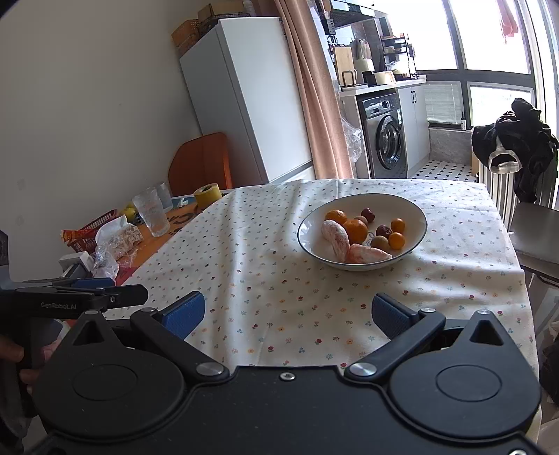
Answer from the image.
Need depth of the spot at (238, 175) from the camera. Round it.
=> 1.4 metres
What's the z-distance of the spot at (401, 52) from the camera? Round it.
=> 2.1 metres
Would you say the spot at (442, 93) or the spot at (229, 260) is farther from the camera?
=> The spot at (442, 93)
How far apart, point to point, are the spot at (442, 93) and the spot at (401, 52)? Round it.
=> 0.6 metres
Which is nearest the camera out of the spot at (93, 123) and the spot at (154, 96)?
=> The spot at (93, 123)
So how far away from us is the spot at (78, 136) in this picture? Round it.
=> 1.0 metres
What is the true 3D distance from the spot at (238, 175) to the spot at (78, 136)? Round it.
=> 1.0 metres
